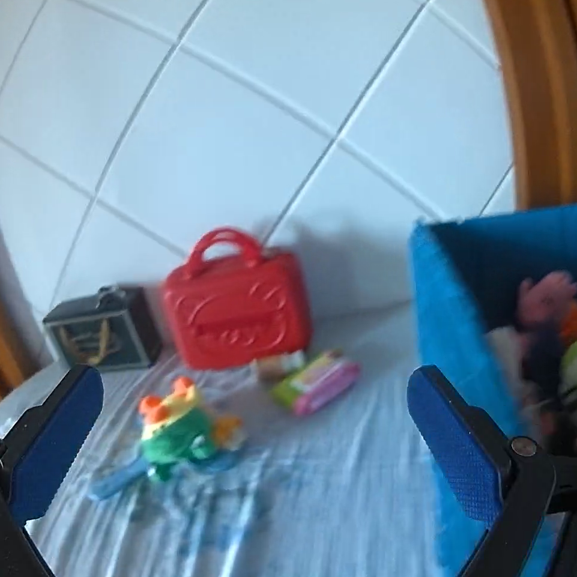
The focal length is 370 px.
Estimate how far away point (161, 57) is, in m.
0.71
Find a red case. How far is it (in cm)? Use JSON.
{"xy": [241, 308], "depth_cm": 71.6}
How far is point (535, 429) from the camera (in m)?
0.26
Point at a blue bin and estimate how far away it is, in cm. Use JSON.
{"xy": [471, 267], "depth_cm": 52.6}
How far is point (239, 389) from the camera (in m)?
0.72
